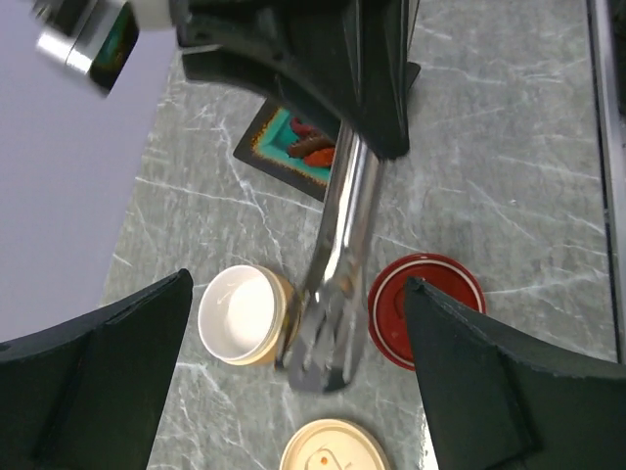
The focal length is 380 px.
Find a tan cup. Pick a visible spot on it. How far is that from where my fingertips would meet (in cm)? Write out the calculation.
Where the fingertips would meet: at (296, 283), depth ≈ 14.9 cm
Tan cup: at (240, 337), depth ≈ 46.3 cm
Ahead = object depth - fingertip depth = 46.3 - 14.9 = 31.4 cm
Right of the fingertips ≈ -8.1 cm
Down from the fingertips ≈ 10.3 cm
Straight-line distance = √(ahead² + right² + down²) = √(31.4² + (-8.1)² + 10.3²) = 34.0 cm
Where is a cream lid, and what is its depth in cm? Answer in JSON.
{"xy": [329, 445], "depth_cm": 38.9}
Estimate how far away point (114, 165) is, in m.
0.69
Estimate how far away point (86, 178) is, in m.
0.65
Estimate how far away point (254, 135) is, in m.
0.57
